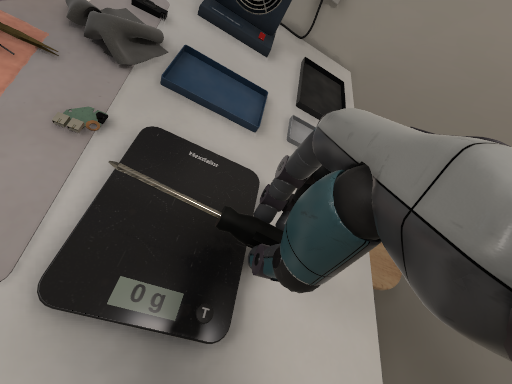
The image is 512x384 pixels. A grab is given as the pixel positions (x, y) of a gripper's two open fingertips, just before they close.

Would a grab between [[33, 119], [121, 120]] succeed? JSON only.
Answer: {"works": true}

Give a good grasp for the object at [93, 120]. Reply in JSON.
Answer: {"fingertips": [[39, 117], [117, 120]]}

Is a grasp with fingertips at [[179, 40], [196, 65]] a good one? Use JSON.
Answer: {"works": true}

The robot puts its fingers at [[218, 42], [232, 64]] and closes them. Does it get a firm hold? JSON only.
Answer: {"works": false, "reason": "misses"}

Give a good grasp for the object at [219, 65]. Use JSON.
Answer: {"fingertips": [[187, 108], [209, 95]]}

